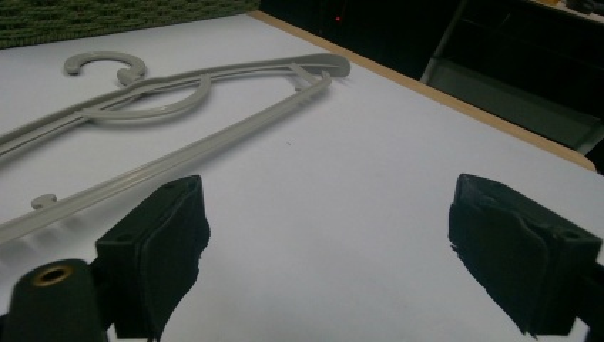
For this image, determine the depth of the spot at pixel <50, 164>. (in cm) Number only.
19
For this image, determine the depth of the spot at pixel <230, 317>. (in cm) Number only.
15
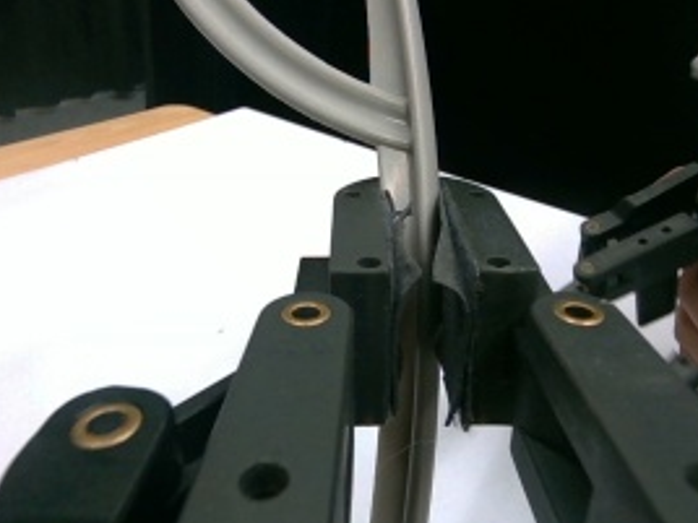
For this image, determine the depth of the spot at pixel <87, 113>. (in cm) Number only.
231
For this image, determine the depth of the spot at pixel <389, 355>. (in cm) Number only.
9
